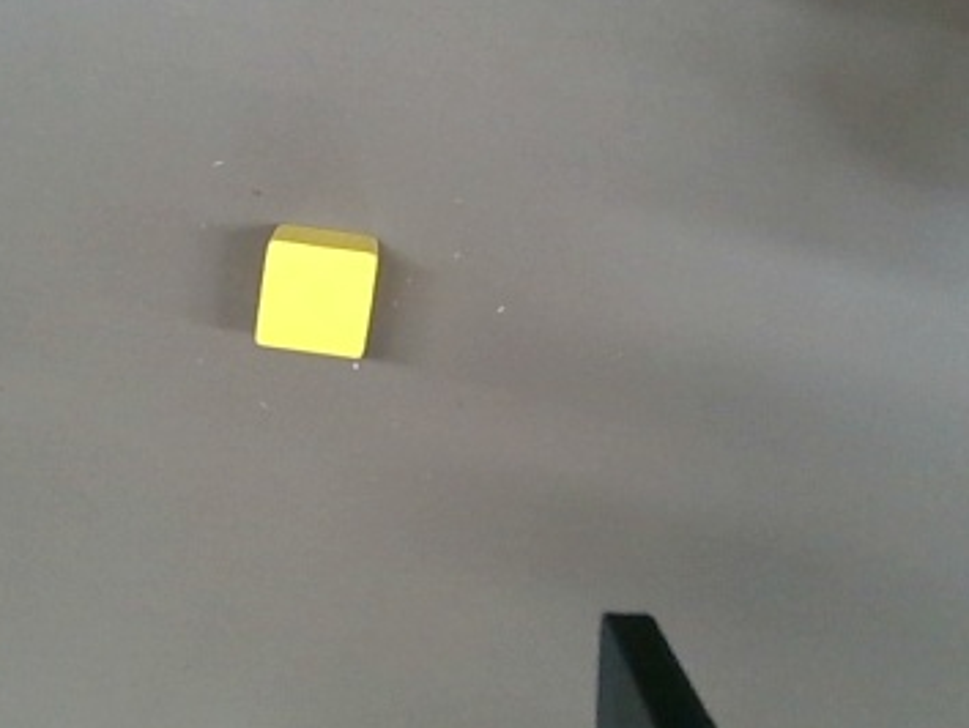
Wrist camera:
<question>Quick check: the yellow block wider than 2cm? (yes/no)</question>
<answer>yes</answer>
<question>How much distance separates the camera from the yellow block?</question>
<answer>48.7cm</answer>
